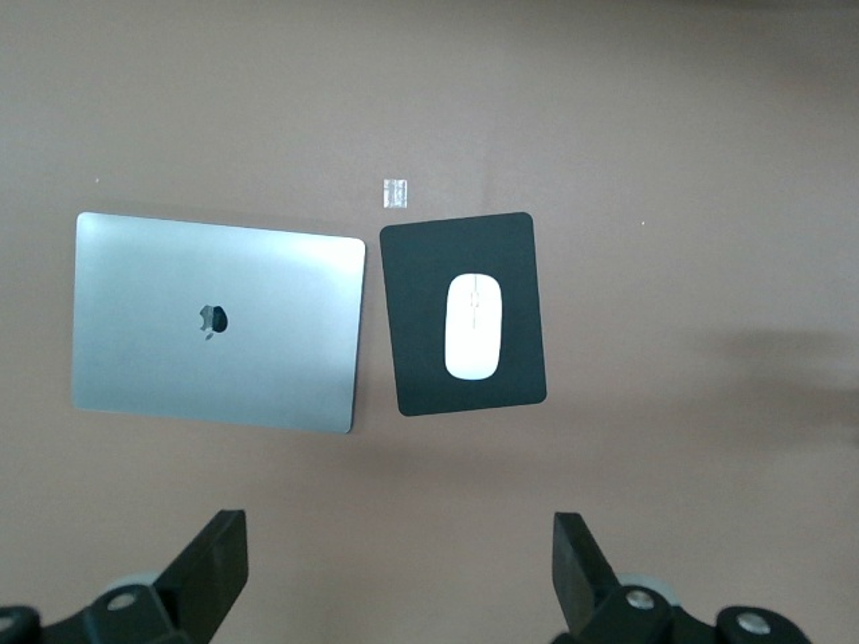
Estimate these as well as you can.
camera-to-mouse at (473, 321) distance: 56.1 cm
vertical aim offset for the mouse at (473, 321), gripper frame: up: 3.4 cm
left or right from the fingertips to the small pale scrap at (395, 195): left
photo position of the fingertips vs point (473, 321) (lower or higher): lower
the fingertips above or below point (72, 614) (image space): above
